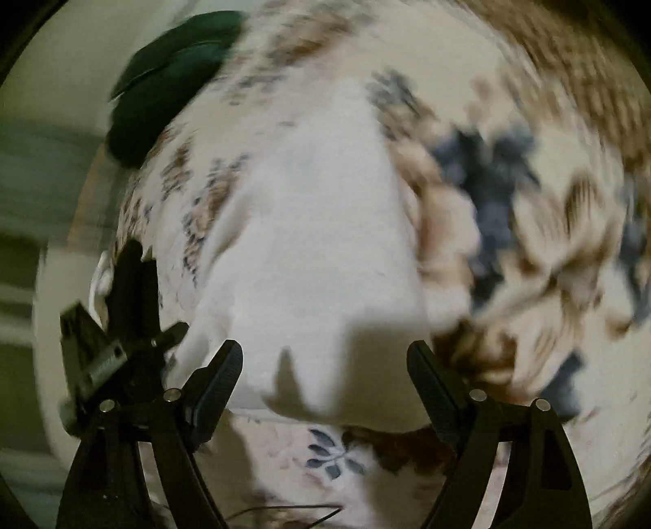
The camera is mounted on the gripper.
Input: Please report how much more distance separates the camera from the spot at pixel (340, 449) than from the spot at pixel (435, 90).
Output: about 34 mm
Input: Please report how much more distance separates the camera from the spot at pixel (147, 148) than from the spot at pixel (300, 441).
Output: about 558 mm
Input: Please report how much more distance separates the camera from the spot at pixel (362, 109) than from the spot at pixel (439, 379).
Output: about 129 mm
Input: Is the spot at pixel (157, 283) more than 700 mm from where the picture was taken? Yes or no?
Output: no
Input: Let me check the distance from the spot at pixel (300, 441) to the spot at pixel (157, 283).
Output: about 498 mm
